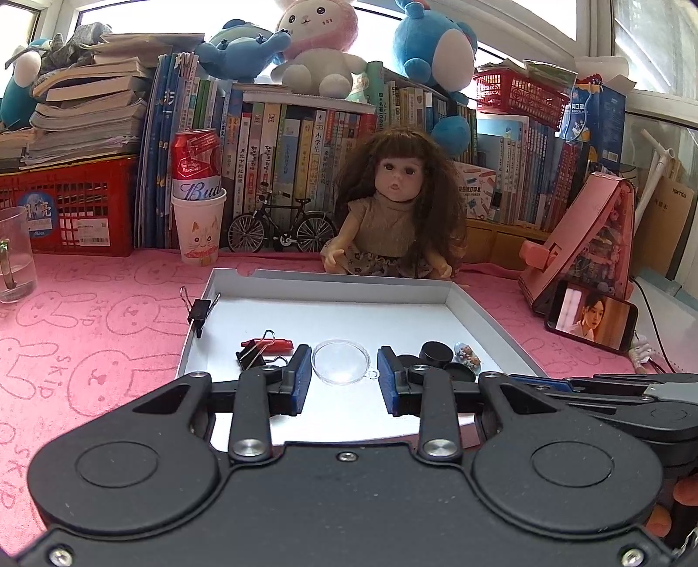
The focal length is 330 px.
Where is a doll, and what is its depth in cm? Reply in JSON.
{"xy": [398, 209], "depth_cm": 43.9}
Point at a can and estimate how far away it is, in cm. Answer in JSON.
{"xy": [195, 150], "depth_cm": 34.3}
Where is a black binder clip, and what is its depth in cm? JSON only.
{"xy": [200, 309], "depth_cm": 26.0}
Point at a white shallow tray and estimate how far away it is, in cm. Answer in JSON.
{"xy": [311, 309], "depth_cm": 35.9}
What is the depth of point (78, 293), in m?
0.293
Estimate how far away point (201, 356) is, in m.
0.247
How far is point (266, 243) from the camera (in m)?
0.476
